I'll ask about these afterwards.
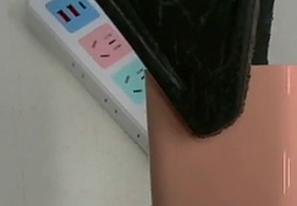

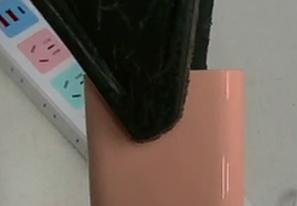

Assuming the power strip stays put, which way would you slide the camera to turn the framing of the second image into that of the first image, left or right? left
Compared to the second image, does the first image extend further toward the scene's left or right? left
